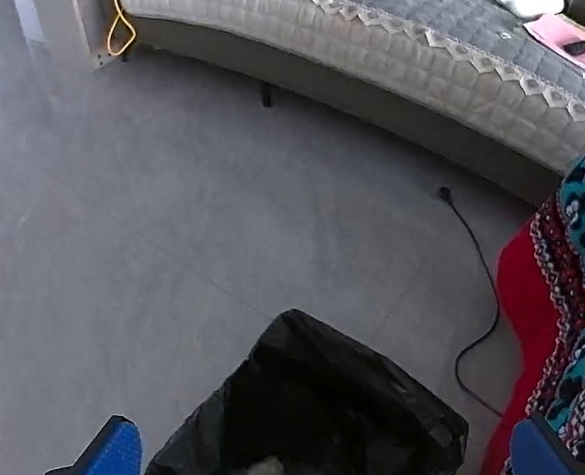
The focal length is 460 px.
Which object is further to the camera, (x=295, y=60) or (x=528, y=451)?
(x=295, y=60)

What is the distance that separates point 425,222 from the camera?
1041 millimetres

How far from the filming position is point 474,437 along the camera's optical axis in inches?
28.40

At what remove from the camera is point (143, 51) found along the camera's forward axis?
154.8cm

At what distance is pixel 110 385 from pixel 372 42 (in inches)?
33.08

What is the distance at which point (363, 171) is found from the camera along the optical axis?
1.142 m

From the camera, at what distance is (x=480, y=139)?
86.0 centimetres

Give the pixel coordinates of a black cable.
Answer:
[496, 307]

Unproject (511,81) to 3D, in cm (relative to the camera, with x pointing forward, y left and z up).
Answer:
(73.8, -38.8, 30.0)

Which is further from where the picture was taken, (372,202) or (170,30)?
(170,30)

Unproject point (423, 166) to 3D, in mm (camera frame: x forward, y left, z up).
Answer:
(1153, -337, 190)

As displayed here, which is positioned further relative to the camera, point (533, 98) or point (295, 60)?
point (295, 60)

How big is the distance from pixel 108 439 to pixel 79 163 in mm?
1258

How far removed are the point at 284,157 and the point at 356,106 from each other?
24.1cm

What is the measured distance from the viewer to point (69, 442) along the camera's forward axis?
28.32 inches

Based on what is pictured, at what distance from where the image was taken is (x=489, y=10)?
0.891 m

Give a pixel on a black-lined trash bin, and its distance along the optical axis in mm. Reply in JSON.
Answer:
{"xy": [308, 470], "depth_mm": 656}

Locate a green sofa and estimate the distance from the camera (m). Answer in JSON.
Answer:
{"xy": [400, 4], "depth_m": 0.874}

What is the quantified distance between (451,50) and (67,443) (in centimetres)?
102.4

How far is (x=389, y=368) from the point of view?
58.8 centimetres
